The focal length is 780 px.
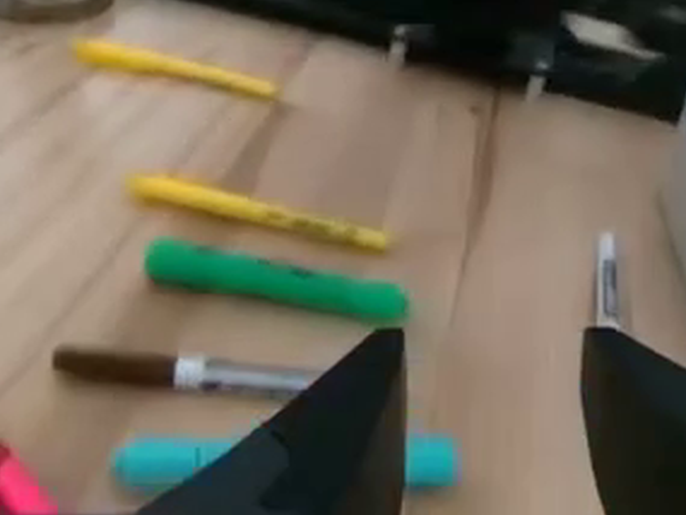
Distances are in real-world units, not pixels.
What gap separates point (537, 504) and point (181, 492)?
0.865ft

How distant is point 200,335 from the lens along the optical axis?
0.350 m

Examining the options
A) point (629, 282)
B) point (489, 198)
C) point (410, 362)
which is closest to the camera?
point (410, 362)

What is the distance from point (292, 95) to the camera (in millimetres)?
529

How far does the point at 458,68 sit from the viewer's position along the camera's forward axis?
603mm

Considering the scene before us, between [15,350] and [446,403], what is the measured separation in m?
0.179

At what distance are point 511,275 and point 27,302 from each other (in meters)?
0.233

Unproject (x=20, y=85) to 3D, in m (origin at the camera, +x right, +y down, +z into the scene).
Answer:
(-0.193, -0.105, 0.492)

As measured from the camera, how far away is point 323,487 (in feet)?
0.214

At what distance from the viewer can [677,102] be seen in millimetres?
579

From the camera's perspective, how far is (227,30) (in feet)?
1.951

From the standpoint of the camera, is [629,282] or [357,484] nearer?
[357,484]

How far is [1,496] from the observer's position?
0.892 feet

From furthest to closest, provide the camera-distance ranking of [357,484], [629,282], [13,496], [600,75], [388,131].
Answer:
[600,75] > [388,131] > [629,282] > [13,496] > [357,484]

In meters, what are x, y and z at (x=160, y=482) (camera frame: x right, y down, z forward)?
(-0.063, 0.079, 0.285)

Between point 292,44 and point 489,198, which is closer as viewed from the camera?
point 489,198

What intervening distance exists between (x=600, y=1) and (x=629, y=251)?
21.7 centimetres

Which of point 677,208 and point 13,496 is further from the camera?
point 677,208

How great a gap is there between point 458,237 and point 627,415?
0.350 metres

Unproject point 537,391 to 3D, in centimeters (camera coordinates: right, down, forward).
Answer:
(8.9, 6.1, 34.9)

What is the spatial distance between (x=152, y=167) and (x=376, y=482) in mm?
387

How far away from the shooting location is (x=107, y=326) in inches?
13.75

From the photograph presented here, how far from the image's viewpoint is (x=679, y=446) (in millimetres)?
71
